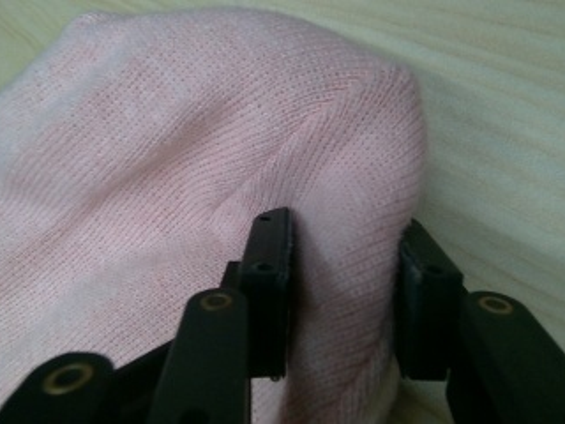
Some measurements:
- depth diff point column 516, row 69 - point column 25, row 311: -27 mm
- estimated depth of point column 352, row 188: 83 mm
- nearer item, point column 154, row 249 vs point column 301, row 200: point column 301, row 200
